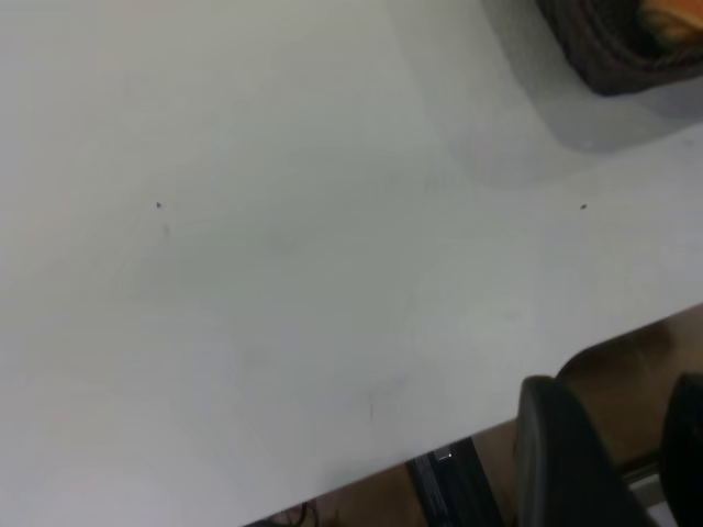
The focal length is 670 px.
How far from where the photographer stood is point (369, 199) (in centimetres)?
48.2

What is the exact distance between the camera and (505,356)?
44.9cm

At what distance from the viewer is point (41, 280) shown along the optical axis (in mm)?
492

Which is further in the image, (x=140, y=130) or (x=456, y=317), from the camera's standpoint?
(x=140, y=130)

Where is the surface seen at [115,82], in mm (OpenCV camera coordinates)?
(-187, -145, 521)

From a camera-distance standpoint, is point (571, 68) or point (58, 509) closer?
point (58, 509)

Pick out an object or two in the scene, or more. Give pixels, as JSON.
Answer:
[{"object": "dark bracket", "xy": [449, 490]}]

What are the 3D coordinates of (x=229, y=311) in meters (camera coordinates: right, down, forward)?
(-0.091, 0.028, 0.473)

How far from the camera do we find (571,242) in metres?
0.461

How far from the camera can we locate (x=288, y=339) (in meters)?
0.465

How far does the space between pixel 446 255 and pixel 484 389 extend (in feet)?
0.310

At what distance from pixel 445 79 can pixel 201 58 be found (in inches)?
7.35

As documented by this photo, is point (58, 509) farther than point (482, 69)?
No

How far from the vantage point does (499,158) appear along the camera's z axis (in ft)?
1.572

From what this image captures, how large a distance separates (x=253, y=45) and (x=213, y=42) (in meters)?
0.031

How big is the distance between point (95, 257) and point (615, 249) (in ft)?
1.202

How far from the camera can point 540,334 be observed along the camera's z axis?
450 mm

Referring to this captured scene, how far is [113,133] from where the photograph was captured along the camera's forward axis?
512 millimetres
